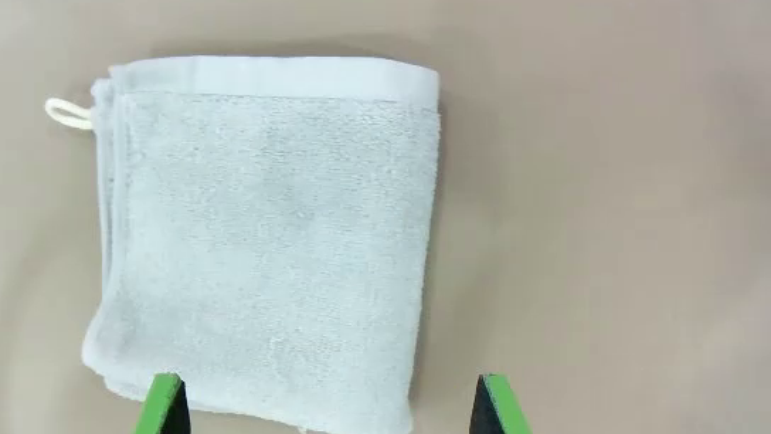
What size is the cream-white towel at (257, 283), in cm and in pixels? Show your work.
Actual span ~ 17.6 cm
Edge pixels: (251, 414), (268, 57)
Apparent span = sqrt((268 - 251)**2 + (414 - 57)**2) = 357 px
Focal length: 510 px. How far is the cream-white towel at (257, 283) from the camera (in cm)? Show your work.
Distance from the camera = focal length * actual span / apparent span = 510 * 17.6 / 357 = 25.1 cm
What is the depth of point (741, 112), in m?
0.195
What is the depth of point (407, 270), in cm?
23.1
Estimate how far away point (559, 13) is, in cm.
21.1
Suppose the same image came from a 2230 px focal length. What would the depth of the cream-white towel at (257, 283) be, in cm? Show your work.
Distance from the camera = focal length * actual span / apparent span = 2230 * 17.6 / 357 = 109.9 cm
